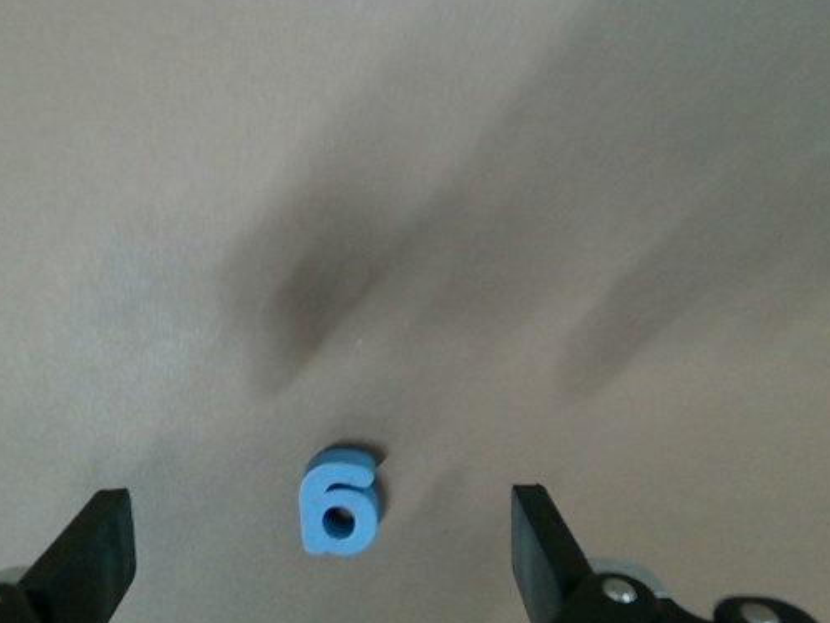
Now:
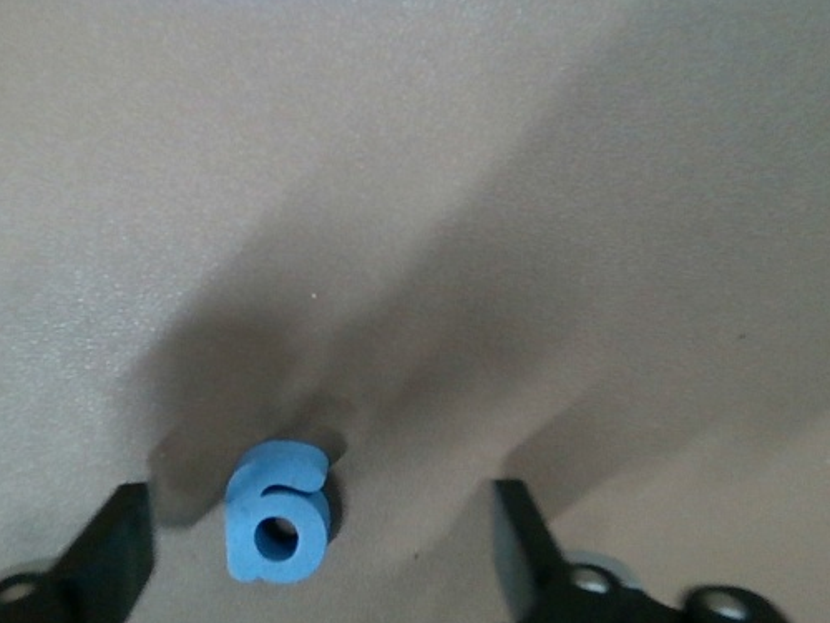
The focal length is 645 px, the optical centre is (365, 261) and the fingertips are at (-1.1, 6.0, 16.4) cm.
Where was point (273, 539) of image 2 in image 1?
[336, 522]
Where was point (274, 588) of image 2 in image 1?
[338, 559]
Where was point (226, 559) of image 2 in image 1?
[301, 538]
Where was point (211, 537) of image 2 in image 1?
[289, 522]
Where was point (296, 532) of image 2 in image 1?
[353, 517]
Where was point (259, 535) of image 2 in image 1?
[326, 520]
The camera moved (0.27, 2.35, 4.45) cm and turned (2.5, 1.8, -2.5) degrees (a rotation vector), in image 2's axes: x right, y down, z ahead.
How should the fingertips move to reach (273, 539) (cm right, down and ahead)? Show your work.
Same point in image 1: (336, 522)
Lens distortion: small
Corrected for the turn = (336, 522) rotated by (-2.5, -1.8, 2.5) degrees = (303, 554)
Shift in x = 303 - 273 = 30 px
Pixels from centre = 303 - 365 = -62 px
Depth = (focal length * move right - pixels from centre * move ahead) / shift = (645 * 0.27 - (-62) * 4.45) / 30 = (174.15 - (-275.9)) / 30 = 450.05 / 30 = 15.0 cm
Right of the camera = (x - centre x) * depth / focal length = (273 - 365) * 15.0 / 645 = -2.1 cm
Down from the camera = (y - centre y) * depth / focal length = (539 - 261) * 15.0 / 645 = 6.5 cm
From the fingertips = (right, down, depth) - fingertips = (-2.1, 6.5, 15.0) - (-1.1, 6.0, 16.4) = (-1.0, 0.5, -1.4) cm
Would the fingertips close on that exact spot? yes
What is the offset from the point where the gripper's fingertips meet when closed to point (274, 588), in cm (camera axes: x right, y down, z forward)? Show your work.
Same point in image 1: (338, 559)
Lens distortion: small
Corrected for the turn = (338, 559) rotated by (-2.5, -1.8, 2.5) degrees = (303, 593)
Shift in x = 303 - 274 = 29 px
Pixels from centre = 303 - 365 = -62 px
Depth = (focal length * move right - pixels from centre * move ahead) / shift = (645 * 0.27 - (-62) * 4.45) / 29 = (174.15 - (-275.9)) / 29 = 450.05 / 29 = 15.5 cm
Right of the camera = (x - centre x) * depth / focal length = (274 - 365) * 15.5 / 645 = -2.2 cm
Down from the camera = (y - centre y) * depth / focal length = (588 - 261) * 15.5 / 645 = 7.9 cm
From the fingertips = (right, down, depth) - fingertips = (-2.2, 7.9, 15.5) - (-1.1, 6.0, 16.4) = (-1.1, 1.9, -0.9) cm
Would the fingertips close on that exact spot? no
